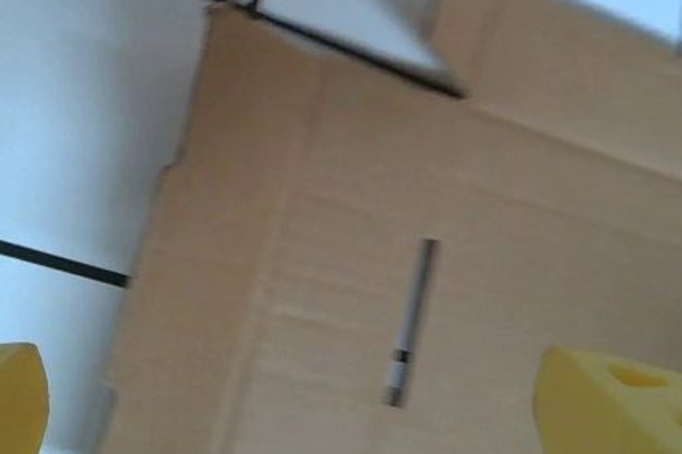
Question: I need the distance between the fingertips and the cardboard at pixel (540, 208). Tell me briefly.
Answer: roughly 0.189 m

